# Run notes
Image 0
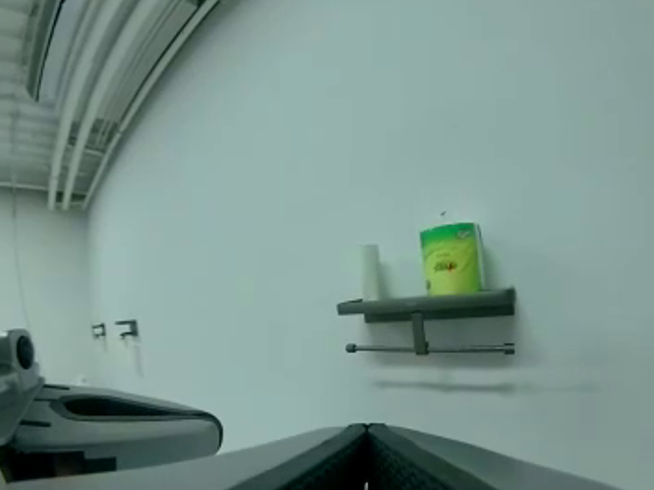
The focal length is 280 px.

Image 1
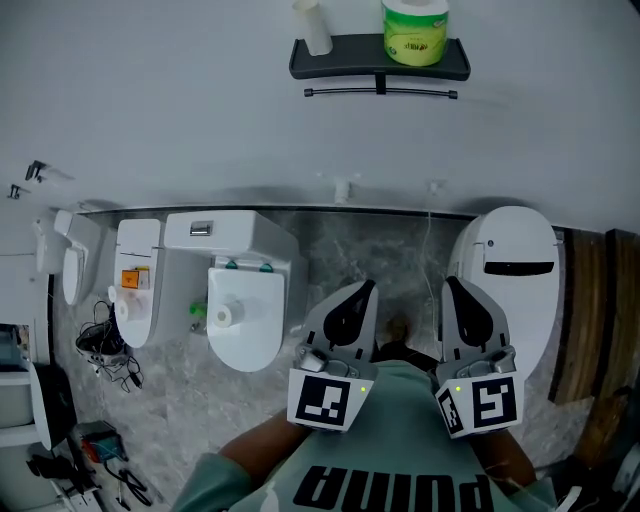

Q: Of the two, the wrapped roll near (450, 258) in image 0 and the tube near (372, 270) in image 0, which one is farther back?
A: tube
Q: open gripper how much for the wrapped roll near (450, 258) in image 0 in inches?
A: 3.6
